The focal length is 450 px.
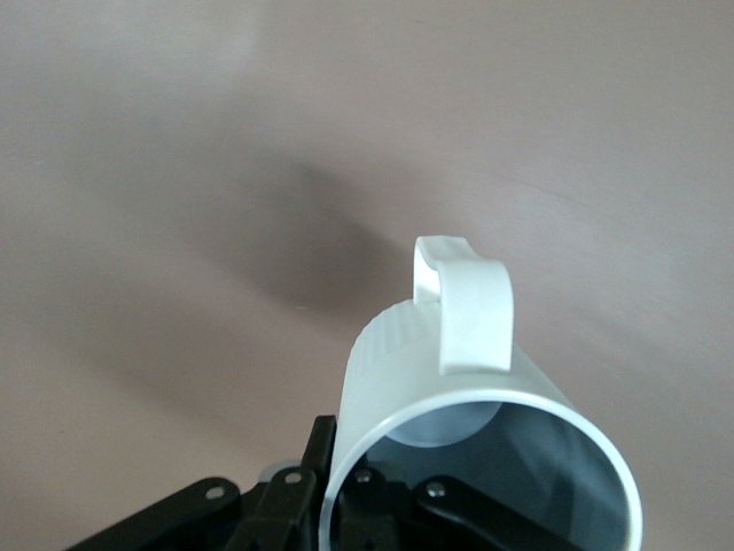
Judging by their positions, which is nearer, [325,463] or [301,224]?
[325,463]

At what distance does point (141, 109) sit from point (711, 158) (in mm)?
426

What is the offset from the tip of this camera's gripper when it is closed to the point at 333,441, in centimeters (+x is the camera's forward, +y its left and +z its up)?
(-1.4, 0.2, 0.4)

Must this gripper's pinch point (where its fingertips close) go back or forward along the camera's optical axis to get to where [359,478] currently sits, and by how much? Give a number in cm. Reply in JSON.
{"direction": "back", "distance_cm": 4.8}

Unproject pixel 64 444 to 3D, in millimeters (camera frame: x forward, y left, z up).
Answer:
(429, 298, -163)

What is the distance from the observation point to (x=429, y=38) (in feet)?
1.035

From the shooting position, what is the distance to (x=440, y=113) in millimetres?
325

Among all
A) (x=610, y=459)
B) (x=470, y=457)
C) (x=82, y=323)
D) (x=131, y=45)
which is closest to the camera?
(x=610, y=459)

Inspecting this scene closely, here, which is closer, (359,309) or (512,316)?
(512,316)

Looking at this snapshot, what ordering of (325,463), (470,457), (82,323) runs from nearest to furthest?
(325,463)
(470,457)
(82,323)

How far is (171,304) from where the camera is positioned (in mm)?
385

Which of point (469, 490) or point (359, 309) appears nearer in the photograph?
point (469, 490)

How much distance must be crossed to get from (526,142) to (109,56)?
0.330 meters

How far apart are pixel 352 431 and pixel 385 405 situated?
0.044 ft

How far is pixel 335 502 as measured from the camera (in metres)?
0.113

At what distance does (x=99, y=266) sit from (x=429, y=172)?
0.971ft

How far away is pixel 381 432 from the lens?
105 millimetres

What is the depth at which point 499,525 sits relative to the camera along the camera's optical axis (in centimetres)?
9.5

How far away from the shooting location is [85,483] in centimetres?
43.4

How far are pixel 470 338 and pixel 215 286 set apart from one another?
1.014 feet

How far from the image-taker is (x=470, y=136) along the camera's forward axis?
32.5cm

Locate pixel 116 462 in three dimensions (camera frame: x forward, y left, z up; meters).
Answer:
(0.424, 0.245, -0.178)

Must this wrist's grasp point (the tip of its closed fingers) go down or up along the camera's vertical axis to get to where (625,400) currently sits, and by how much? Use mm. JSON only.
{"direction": "down", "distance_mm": 37}

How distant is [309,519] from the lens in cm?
10.7

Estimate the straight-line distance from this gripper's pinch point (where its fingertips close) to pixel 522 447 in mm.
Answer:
68

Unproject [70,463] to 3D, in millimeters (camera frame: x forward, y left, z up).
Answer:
(432, 294, -183)

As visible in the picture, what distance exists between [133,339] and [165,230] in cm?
10.6
